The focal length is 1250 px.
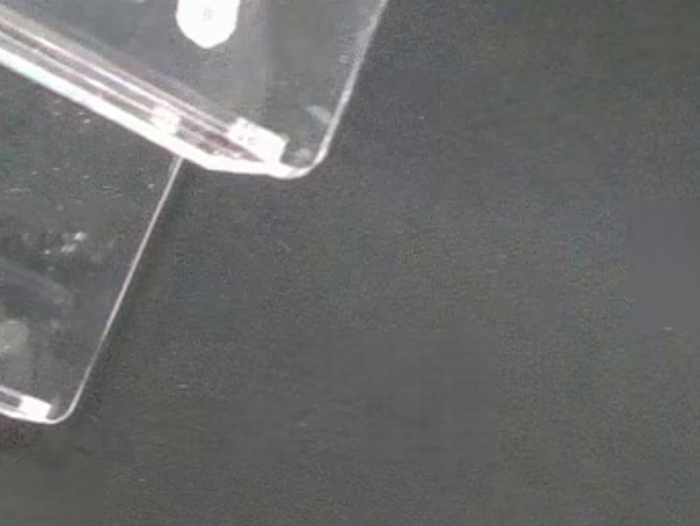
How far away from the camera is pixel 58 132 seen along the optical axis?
0.338 metres

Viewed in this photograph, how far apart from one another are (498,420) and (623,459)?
0.145ft

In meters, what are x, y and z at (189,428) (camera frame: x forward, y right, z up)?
(0.334, -0.043, -0.045)

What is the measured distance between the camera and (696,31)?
43.7cm

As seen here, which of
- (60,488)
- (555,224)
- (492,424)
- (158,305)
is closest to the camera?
(60,488)

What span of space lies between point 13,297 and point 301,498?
0.094 metres

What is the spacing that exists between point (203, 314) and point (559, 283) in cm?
11.6

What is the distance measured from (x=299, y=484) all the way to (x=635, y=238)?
0.465 feet

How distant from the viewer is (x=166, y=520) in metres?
0.326

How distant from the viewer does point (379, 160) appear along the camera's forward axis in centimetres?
37.7

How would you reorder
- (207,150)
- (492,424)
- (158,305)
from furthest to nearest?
1. (492,424)
2. (158,305)
3. (207,150)

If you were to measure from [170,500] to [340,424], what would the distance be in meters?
0.053

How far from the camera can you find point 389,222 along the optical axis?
37.3cm

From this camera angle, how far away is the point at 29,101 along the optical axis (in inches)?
13.29

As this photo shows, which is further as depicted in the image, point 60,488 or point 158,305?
point 158,305

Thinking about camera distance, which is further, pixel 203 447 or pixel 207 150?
pixel 203 447

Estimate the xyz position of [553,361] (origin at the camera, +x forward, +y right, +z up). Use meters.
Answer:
(0.382, 0.063, -0.030)

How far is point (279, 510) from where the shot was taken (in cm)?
33.8

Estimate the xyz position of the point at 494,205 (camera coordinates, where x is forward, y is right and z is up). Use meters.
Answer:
(0.388, 0.045, 0.018)

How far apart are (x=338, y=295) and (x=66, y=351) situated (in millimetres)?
80

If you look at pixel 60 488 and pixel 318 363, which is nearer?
pixel 60 488

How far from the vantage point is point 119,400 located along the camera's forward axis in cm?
32.9

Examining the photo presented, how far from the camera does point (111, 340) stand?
0.332m
